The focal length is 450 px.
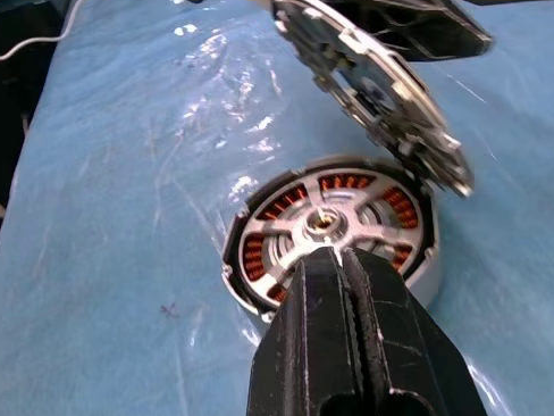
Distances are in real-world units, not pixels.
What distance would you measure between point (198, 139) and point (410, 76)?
0.225 meters

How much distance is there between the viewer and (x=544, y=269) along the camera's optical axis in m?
0.174

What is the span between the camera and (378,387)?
6.0cm

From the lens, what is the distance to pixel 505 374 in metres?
0.151

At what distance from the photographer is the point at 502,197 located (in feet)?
0.677

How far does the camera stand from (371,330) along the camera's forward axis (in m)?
0.068

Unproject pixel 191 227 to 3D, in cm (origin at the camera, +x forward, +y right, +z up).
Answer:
(25.8, -4.9, -1.2)

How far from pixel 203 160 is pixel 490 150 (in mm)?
176

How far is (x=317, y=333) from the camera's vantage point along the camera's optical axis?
0.219ft

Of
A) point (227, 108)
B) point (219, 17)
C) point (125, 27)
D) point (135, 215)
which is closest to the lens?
point (135, 215)

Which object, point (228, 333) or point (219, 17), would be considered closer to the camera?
point (228, 333)

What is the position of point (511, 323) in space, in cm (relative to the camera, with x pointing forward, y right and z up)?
(16.3, 8.7, -4.3)

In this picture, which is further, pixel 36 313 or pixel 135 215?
pixel 135 215

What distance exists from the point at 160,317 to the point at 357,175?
0.378 ft

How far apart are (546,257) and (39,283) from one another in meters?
0.267

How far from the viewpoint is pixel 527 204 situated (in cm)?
19.9

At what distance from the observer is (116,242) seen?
270 mm

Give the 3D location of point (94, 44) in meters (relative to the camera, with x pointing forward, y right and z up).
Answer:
(0.574, -0.230, 0.205)

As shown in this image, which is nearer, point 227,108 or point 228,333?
point 228,333

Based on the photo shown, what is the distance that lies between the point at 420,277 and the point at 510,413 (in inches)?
2.03

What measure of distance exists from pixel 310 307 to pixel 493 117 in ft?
0.721

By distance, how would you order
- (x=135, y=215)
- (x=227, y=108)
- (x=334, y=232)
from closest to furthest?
(x=334, y=232)
(x=135, y=215)
(x=227, y=108)

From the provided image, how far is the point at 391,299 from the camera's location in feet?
0.240
